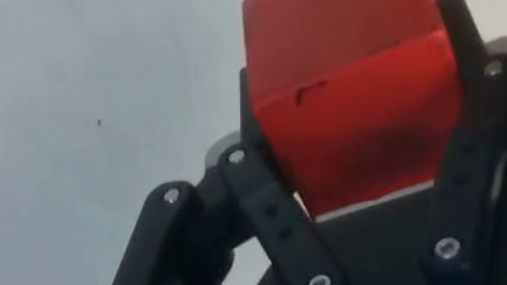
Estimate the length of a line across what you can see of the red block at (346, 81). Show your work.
Physical size ≈ 4.0 cm
Edge pixels: (257, 115), (448, 44)
Apparent size = √((448 - 257)² + (115 - 44)²) = 204 px
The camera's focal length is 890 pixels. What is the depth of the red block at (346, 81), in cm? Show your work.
Depth = focal length · physical size / apparent size = 890 · 4.0 / 204 = 17.5 cm
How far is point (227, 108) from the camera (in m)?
0.448
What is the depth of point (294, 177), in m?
0.196
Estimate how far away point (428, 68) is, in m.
0.176
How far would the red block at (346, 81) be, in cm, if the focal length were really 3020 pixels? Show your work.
Depth = focal length · physical size / apparent size = 3020 · 4.0 / 204 = 59.2 cm
